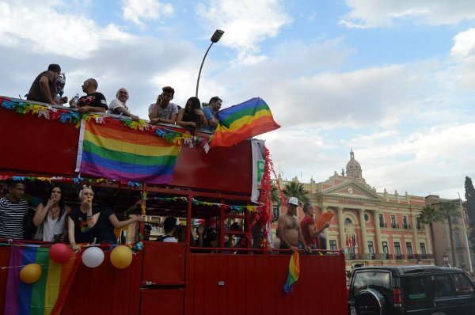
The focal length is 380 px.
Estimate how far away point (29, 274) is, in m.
5.50
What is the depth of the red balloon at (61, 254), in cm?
553.1
